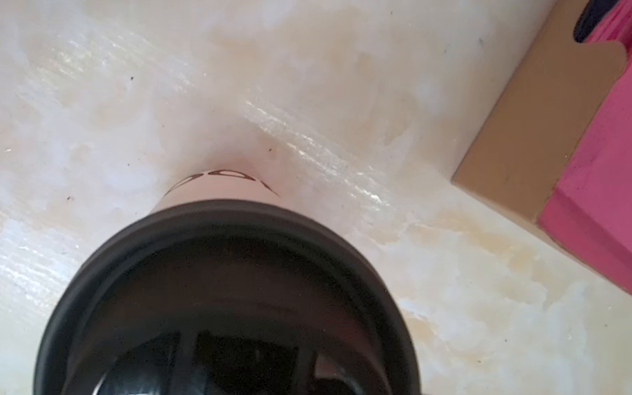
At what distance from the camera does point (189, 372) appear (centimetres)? 8.8
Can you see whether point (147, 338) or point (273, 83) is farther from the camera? point (273, 83)
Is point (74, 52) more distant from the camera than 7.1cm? Yes
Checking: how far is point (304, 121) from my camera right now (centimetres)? 20.8
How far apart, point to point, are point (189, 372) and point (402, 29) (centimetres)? 16.8
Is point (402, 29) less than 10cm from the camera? No
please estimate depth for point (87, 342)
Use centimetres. 8.7
